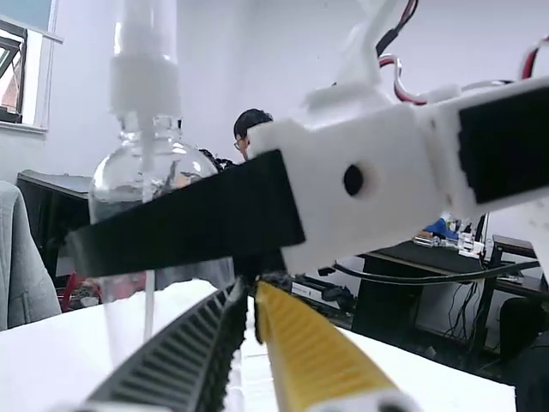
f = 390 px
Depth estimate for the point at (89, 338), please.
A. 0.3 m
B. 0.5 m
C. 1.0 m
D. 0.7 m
B
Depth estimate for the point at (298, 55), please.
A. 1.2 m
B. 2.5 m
B
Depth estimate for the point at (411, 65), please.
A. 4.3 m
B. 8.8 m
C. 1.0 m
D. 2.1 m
D
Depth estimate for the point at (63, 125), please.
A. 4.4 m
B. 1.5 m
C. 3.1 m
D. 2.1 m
D
